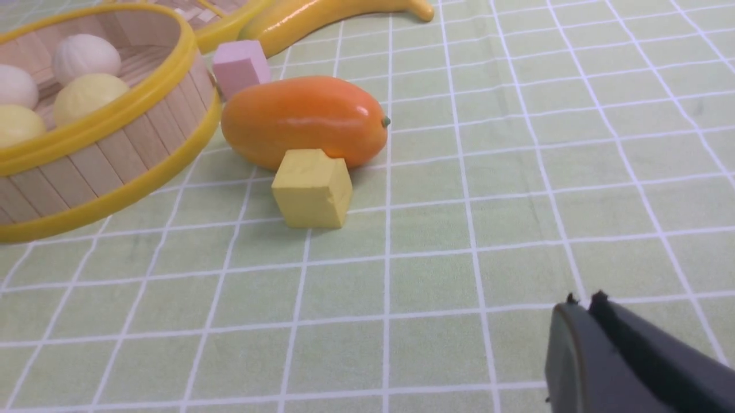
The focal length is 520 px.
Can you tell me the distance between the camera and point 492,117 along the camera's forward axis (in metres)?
0.359

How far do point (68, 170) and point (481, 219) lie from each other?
25.6 centimetres

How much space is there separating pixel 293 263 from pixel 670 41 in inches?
12.05

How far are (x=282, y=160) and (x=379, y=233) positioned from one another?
0.239 ft

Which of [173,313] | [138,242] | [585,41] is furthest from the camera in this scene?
[585,41]

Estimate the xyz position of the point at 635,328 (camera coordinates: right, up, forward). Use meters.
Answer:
(0.047, -0.021, 0.095)

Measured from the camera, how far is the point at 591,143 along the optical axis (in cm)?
31.7

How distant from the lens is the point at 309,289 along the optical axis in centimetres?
28.3

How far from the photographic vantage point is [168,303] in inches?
11.57

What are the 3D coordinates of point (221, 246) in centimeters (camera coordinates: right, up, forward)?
(-9.5, -1.9, 31.7)

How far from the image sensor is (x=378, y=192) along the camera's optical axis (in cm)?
32.9

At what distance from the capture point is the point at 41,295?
318mm

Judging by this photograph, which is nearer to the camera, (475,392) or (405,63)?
(475,392)

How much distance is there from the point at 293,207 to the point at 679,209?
8.18 inches

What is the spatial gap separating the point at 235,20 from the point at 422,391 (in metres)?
0.402

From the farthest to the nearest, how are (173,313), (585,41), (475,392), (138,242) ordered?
(585,41), (138,242), (173,313), (475,392)

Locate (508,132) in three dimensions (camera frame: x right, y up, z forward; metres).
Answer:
(0.086, 0.055, 0.344)

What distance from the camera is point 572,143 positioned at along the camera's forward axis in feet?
1.054

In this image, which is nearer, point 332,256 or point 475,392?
point 475,392

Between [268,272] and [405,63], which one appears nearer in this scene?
[268,272]

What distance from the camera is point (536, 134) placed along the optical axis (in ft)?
1.100

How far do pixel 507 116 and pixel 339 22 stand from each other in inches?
9.28

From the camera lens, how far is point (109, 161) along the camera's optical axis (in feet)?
1.113
